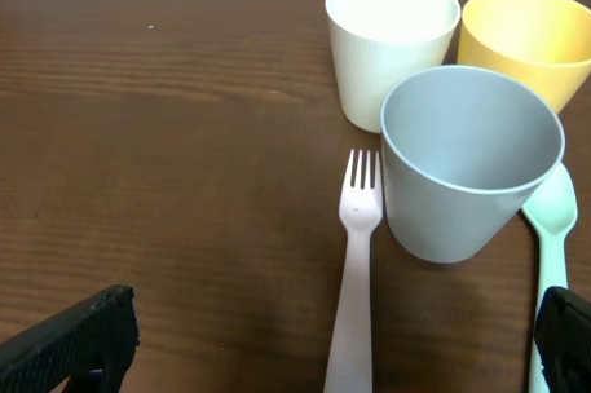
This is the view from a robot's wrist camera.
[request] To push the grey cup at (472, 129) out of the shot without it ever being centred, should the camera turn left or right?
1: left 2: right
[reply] 1: left
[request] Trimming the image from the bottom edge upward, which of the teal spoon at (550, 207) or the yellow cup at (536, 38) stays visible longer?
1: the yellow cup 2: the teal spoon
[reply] 1: the yellow cup
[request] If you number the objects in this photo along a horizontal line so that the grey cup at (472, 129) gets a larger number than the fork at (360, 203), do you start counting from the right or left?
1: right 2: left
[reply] 2: left
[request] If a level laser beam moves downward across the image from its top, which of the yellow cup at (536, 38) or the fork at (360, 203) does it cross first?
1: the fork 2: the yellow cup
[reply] 2: the yellow cup
